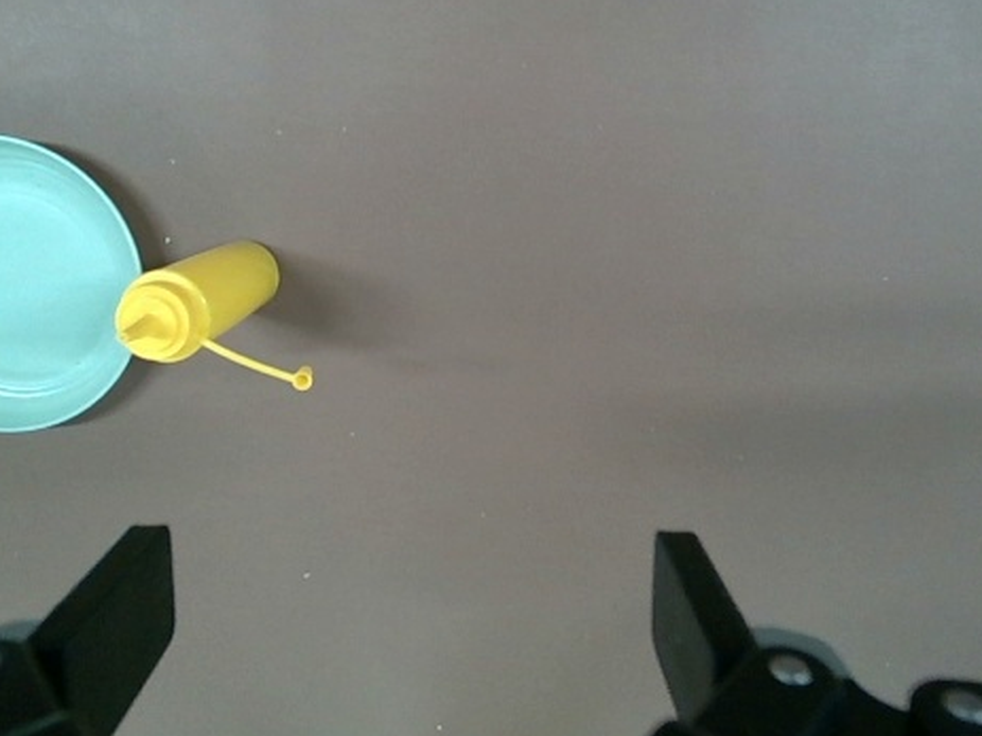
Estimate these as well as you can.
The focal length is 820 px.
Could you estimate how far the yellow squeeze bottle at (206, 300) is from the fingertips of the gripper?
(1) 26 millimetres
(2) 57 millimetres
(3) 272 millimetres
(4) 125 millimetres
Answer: 3
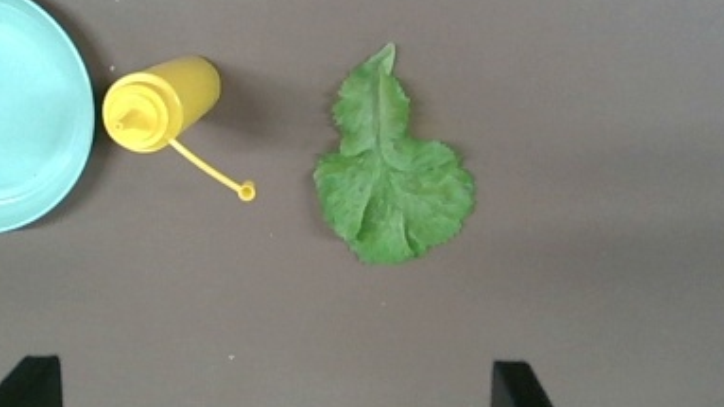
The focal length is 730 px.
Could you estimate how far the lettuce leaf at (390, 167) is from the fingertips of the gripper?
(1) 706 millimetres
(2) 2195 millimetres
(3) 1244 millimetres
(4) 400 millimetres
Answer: 4
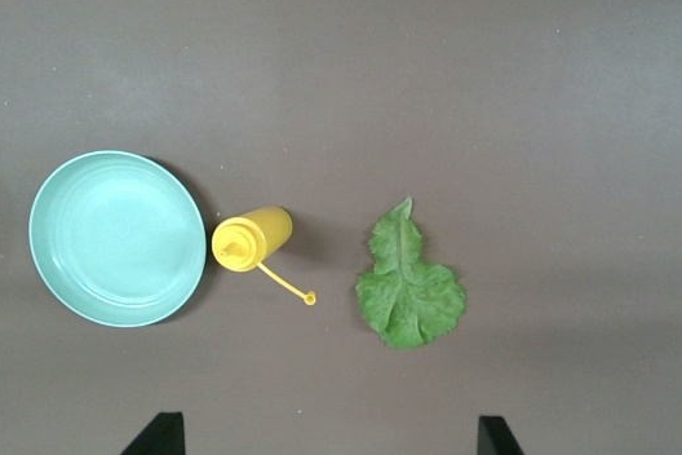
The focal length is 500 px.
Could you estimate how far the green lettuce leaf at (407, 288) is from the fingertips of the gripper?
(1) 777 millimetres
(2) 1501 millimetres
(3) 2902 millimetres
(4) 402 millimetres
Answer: 4
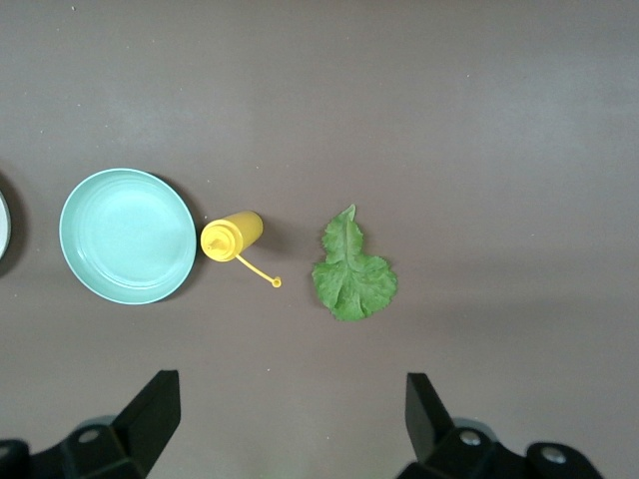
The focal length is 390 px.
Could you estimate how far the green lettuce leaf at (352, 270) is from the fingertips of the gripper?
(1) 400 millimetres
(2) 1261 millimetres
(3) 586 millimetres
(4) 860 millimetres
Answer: 1
